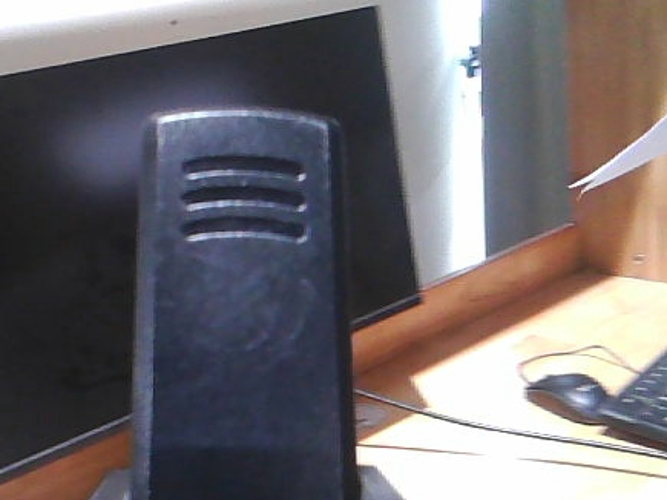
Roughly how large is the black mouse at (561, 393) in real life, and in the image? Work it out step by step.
Actual size ≈ 9.0 cm
Opposite edges: (526, 387), (603, 402)
Apparent size = √((603 - 526)² + (402 - 387)²) = 78 px
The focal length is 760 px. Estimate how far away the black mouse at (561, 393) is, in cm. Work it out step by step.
Depth = focal length × actual size / apparent size = 760 × 9.0 / 78 = 87.7 cm
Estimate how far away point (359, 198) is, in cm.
78.1
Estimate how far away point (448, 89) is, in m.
1.697
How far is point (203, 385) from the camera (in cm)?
9.9
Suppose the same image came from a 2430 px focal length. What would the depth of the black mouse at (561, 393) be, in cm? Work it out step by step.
Depth = focal length × actual size / apparent size = 2430 × 9.0 / 78 = 280.4 cm
